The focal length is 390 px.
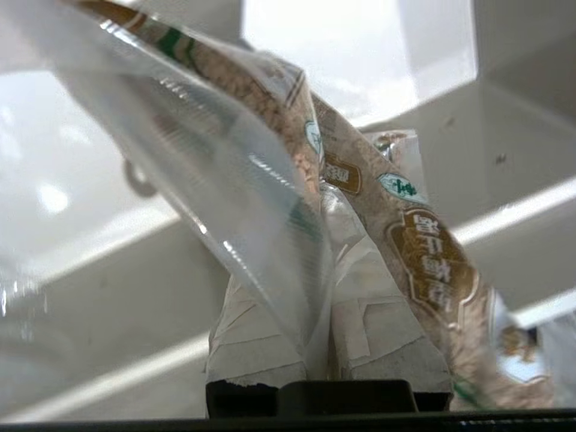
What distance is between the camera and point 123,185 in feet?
1.079

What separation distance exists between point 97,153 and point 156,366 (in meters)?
0.175

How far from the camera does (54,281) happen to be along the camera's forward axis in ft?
1.235

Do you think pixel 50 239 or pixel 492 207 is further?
pixel 50 239

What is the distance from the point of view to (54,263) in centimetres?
36.5

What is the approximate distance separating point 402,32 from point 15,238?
1.230 feet

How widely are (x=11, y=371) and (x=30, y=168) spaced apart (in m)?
0.177

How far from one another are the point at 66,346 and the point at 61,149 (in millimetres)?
166

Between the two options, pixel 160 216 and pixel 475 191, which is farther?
pixel 160 216

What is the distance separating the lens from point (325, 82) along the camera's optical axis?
1.010 ft

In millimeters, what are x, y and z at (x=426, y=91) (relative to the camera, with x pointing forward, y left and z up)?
(326, -115, 103)

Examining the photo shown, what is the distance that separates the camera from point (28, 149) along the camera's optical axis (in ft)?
0.970

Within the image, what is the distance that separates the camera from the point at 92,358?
0.983ft

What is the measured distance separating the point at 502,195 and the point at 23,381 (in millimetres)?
389

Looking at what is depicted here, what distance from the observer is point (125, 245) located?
36.6 centimetres

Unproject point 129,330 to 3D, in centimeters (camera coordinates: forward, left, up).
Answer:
(30.7, 12.8, -9.4)

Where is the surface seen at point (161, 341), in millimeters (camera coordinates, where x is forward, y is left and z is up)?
(289, 96, -96)

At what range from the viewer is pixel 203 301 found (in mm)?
303

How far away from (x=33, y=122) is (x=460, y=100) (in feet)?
1.121

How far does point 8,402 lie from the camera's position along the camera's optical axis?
29.7cm

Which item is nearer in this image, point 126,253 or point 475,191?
point 475,191
